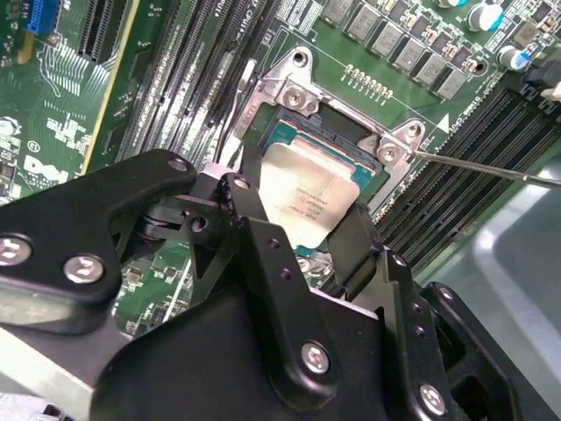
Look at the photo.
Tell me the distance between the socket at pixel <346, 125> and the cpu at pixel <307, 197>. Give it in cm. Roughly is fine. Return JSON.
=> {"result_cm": 3}
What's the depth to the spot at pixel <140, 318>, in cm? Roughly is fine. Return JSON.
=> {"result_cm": 21}
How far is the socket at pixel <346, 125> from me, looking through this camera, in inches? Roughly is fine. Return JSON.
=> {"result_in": 6}
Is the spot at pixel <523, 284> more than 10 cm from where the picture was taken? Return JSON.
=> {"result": true}
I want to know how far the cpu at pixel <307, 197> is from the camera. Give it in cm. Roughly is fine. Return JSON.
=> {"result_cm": 15}
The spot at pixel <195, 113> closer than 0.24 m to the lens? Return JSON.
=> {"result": true}
